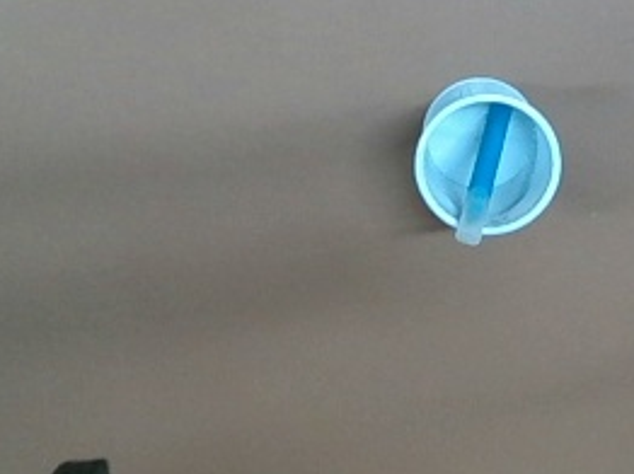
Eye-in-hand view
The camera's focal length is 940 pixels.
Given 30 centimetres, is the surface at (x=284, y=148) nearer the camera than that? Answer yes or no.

No.

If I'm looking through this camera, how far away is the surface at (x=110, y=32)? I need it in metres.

0.679 metres.

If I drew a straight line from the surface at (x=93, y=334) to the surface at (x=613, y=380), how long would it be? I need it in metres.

0.393 metres.

